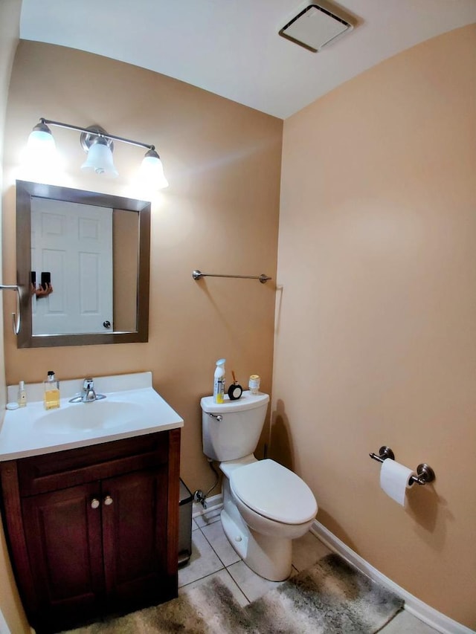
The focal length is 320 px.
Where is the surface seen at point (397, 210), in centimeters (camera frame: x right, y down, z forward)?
(72, -48, 143)

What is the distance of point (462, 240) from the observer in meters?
1.22

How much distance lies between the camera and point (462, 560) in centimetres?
123

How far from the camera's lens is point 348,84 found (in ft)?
5.33

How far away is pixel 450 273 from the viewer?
1.25m

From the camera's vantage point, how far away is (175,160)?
67.1 inches

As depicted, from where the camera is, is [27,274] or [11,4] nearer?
[11,4]

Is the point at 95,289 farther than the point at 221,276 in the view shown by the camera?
No

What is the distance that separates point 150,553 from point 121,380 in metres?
0.77

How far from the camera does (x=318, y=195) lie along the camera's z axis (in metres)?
1.82

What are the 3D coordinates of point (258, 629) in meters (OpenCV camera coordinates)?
(0.08, 1.29, 1.30)

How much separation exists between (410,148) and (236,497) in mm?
1783

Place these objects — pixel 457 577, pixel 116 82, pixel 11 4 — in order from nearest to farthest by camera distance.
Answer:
1. pixel 11 4
2. pixel 457 577
3. pixel 116 82

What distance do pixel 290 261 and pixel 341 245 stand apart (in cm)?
41

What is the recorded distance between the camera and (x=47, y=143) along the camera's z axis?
1.27 metres

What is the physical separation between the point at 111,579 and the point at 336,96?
2.51 m

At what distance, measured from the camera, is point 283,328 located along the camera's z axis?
2.10 meters

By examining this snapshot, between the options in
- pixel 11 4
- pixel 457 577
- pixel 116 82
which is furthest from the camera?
pixel 116 82

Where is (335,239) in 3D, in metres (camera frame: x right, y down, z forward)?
(0.53, -0.42, 1.73)

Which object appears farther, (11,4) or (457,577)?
(457,577)

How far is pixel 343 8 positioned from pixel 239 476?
208cm

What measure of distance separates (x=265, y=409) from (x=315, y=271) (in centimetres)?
87

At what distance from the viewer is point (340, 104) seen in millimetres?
1675
